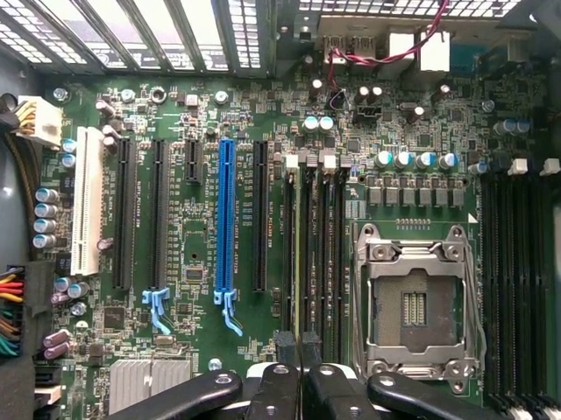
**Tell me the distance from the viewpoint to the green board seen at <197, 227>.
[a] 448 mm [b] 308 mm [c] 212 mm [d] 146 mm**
c

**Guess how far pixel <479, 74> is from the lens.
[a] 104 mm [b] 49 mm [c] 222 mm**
c

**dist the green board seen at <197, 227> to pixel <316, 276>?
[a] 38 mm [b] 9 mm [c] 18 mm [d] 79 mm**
d

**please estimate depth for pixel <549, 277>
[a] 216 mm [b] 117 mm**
a

